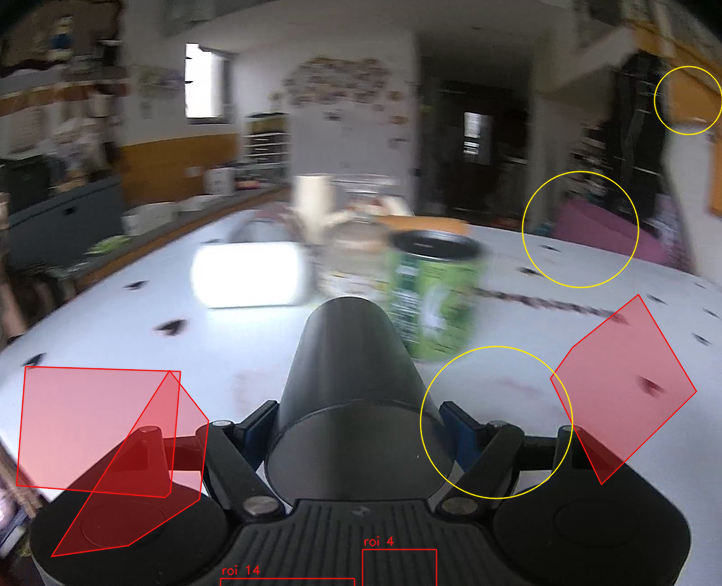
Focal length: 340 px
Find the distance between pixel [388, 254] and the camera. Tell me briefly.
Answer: The scene depth at pixel [388, 254] is 0.8 ft.
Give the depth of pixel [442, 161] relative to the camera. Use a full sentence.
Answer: Relative to the camera, pixel [442, 161] sits at a depth of 12.5 ft.
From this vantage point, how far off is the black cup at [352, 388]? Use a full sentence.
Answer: The z-distance from the camera to the black cup at [352, 388] is 0.4 ft.
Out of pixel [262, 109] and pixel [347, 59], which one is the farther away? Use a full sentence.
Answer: When pixel [262, 109] and pixel [347, 59] are compared by camera distance, the farther is pixel [262, 109].
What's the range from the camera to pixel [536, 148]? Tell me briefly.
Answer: The distance between the lens and pixel [536, 148] is 7.2 ft.
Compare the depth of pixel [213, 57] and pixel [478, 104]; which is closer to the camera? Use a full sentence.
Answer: For pixel [213, 57] versus pixel [478, 104], closer to the camera is pixel [213, 57].
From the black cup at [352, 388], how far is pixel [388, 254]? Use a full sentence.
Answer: Measured point to point, the black cup at [352, 388] and pixel [388, 254] are 0.5 ft apart.
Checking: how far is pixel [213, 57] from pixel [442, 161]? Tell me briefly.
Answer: The distance from pixel [213, 57] to pixel [442, 161] is 9.7 ft.
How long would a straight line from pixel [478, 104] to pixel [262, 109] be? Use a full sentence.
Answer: A string stretched from pixel [478, 104] to pixel [262, 109] would measure 8.8 ft.
